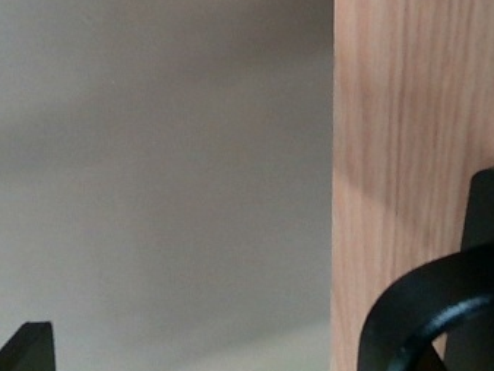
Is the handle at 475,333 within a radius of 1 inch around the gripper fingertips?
no
